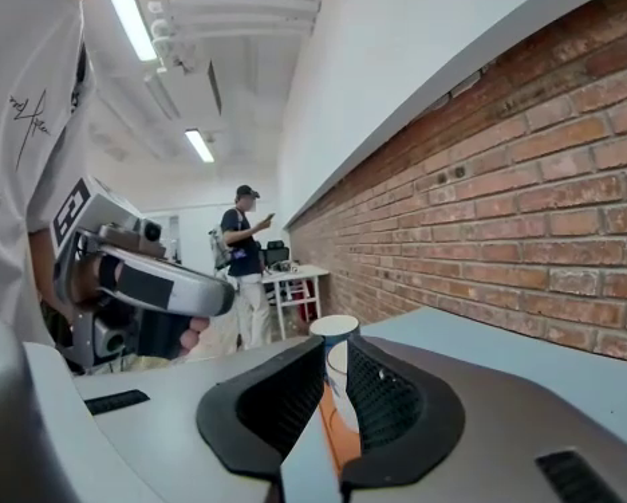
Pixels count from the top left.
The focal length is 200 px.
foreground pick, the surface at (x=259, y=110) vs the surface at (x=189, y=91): The surface at (x=189, y=91).
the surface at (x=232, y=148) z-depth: 3.8 metres.
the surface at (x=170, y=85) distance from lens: 1.6 metres.
